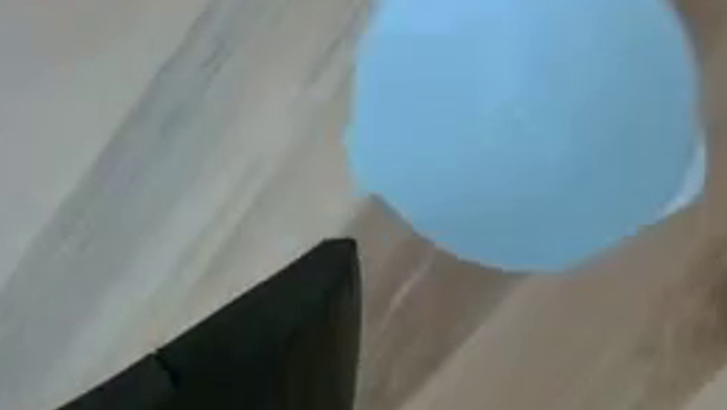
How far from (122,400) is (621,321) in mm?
139

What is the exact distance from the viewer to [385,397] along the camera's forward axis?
0.681 feet

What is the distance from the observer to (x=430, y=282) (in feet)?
0.647

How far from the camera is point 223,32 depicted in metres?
0.194

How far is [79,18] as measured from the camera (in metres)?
0.201

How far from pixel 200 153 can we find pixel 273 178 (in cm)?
1.7

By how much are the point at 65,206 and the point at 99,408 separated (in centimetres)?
15.4

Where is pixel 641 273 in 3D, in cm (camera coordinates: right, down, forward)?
(5.8, 1.4, 18.5)

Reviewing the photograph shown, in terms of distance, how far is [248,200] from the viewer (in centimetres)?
20.3

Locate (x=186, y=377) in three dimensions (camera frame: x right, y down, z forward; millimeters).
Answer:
(-13, 13, 73)

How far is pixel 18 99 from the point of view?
8.28 inches

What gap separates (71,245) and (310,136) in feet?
0.209

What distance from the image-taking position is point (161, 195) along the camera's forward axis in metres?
0.208

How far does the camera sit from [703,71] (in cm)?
17.1

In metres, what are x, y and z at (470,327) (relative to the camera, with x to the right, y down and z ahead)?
(0.023, 0.026, 0.198)

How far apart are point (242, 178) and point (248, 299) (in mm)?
114

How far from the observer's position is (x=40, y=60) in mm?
206

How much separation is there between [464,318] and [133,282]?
0.076 meters
